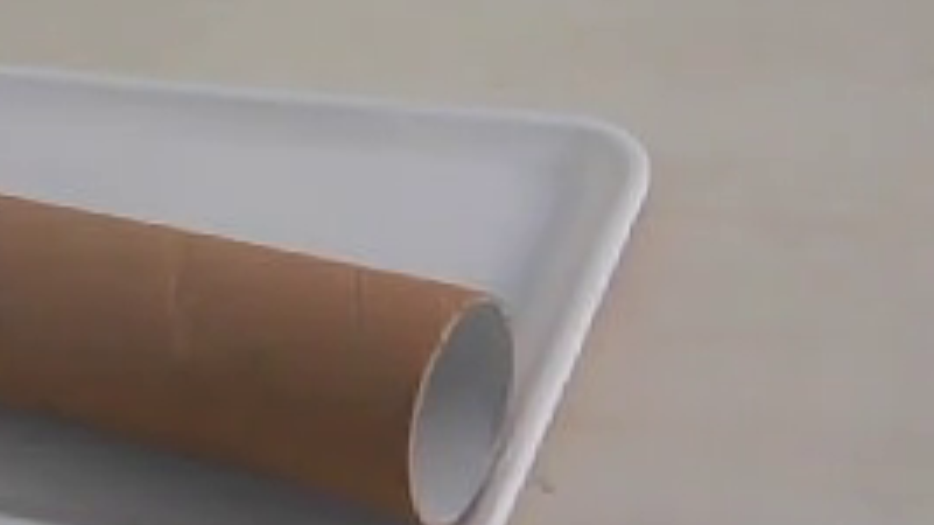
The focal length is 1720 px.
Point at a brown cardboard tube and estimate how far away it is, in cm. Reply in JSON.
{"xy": [351, 379], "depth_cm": 35.4}
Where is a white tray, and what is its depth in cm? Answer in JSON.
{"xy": [498, 201], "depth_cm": 49.3}
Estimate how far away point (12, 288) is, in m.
0.396
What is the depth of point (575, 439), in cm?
40.9
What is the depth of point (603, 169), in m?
0.488
